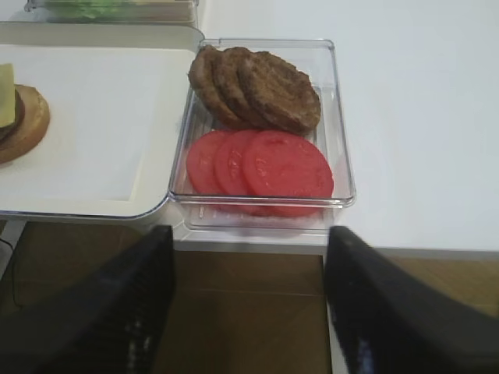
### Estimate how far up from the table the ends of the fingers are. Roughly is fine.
0.16 m

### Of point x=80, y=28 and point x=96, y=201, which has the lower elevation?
point x=96, y=201

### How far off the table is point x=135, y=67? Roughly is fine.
0.00 m

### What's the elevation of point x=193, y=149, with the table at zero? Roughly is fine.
0.03 m

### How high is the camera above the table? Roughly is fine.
0.27 m

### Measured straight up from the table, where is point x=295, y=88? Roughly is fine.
0.03 m

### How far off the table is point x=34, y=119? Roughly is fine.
0.02 m

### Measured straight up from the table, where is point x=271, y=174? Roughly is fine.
0.03 m

